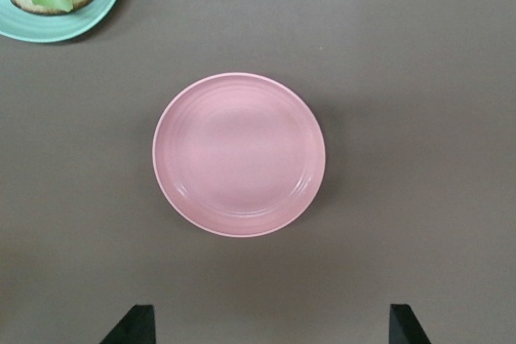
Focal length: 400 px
The lateral shift required before the jaws line up with the pink plate at (239, 154) is 2.4 inches to the left.
To bring the jaws onto the pink plate at (239, 154) vertically in the wrist view, the gripper should travel 1.7 inches up.
For the fingertips to be even with the pink plate at (239, 154), the arm must advance 12.7 inches.
